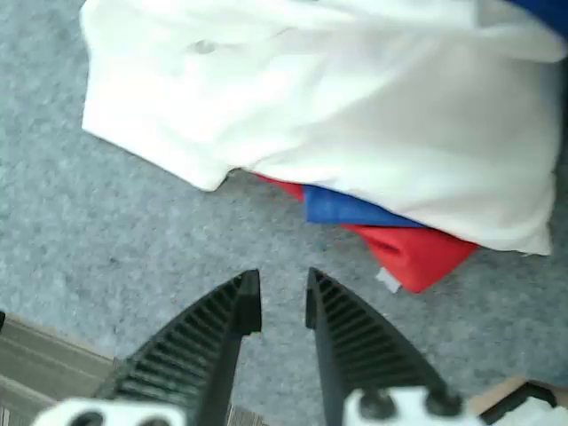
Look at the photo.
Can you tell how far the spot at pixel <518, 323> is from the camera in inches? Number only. 8.9
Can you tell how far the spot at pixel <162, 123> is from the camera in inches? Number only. 9.9
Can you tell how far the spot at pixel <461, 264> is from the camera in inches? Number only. 9.1
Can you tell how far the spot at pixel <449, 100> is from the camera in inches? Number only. 6.7
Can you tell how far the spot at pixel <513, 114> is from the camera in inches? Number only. 6.8
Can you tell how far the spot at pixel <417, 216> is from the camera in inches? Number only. 8.0
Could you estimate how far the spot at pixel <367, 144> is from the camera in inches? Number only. 7.4
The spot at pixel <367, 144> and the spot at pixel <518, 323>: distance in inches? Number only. 5.4
